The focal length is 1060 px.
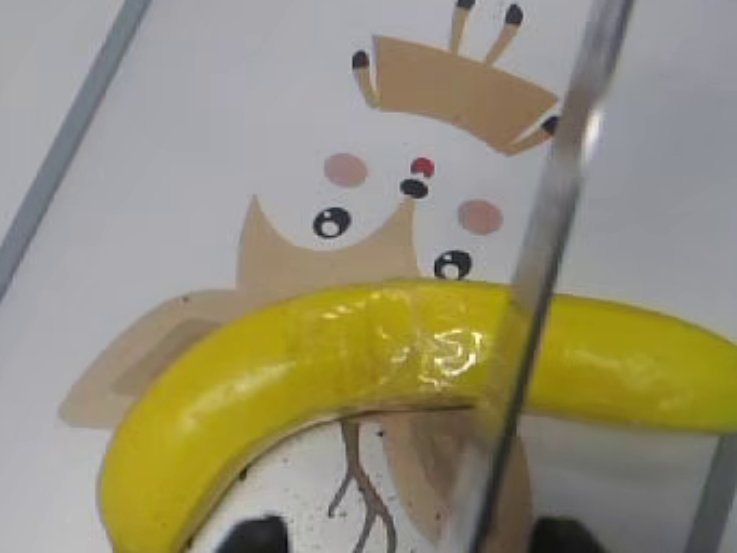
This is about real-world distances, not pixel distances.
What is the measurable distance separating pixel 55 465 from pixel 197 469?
0.178 feet

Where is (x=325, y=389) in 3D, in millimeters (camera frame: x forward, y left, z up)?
(270, 11, -29)

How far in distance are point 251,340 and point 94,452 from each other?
0.209 feet

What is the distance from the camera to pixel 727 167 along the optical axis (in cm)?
31.3

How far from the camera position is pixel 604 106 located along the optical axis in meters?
0.320

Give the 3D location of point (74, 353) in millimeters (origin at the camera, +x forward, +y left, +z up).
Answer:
(308, 85, -22)

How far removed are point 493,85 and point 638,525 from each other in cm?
13.6

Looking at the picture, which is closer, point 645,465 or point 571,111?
point 645,465

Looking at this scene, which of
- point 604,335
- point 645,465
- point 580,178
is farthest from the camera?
point 580,178

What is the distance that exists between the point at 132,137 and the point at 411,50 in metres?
0.089

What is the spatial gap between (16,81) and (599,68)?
18.0 centimetres

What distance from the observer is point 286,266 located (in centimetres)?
31.1

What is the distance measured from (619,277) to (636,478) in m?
0.058

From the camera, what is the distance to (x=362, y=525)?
0.289 metres

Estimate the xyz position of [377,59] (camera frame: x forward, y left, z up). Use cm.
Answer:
(32.8, -0.3, 6.6)

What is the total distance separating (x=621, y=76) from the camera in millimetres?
323

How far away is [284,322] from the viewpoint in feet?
0.896

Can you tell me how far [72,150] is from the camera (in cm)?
32.5

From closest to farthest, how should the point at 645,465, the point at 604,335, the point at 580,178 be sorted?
1. the point at 604,335
2. the point at 645,465
3. the point at 580,178

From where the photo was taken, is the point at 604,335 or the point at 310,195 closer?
the point at 604,335

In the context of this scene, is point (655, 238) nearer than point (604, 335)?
No

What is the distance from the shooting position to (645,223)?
0.309 metres

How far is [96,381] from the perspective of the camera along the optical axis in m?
0.305
